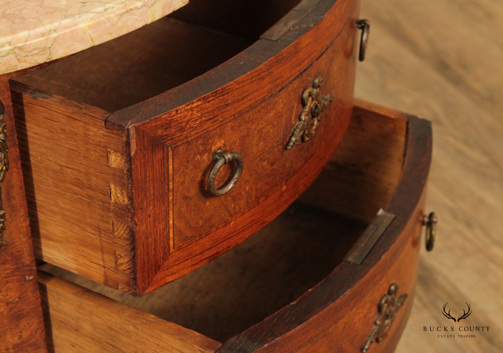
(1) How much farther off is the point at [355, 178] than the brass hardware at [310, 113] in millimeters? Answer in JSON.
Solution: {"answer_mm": 287}
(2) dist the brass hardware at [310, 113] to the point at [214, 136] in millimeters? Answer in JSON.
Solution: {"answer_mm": 134}
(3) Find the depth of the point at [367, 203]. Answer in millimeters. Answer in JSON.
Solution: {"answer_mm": 1196}
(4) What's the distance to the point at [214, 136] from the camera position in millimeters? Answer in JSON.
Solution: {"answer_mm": 801}
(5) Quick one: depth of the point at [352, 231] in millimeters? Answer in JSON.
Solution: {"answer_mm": 1197}
